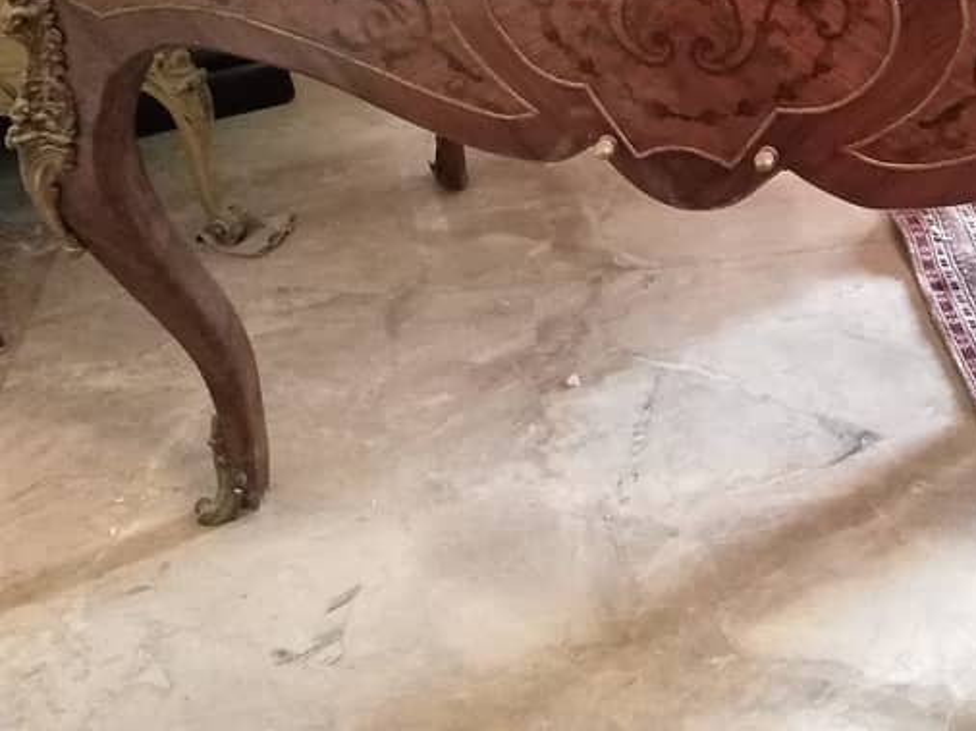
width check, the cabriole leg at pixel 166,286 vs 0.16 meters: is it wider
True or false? False.
